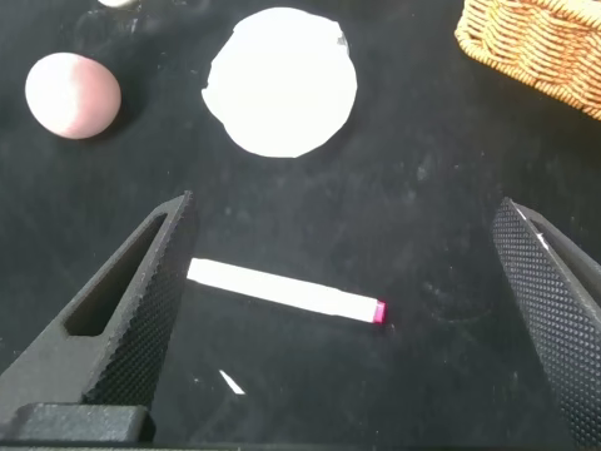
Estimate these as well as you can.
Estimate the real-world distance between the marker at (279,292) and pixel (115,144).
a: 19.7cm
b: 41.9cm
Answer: a: 19.7cm
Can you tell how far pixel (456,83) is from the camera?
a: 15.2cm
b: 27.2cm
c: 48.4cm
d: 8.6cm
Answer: b: 27.2cm
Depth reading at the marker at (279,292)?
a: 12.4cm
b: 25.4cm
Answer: b: 25.4cm
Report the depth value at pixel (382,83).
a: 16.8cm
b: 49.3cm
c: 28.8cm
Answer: c: 28.8cm
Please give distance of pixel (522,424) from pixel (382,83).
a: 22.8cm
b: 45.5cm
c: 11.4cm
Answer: a: 22.8cm
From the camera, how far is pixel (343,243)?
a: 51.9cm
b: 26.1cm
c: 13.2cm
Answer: b: 26.1cm
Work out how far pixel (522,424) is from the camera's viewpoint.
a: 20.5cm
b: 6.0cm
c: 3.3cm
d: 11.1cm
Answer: a: 20.5cm
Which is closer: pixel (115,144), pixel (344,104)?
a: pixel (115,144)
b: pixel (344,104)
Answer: b: pixel (344,104)
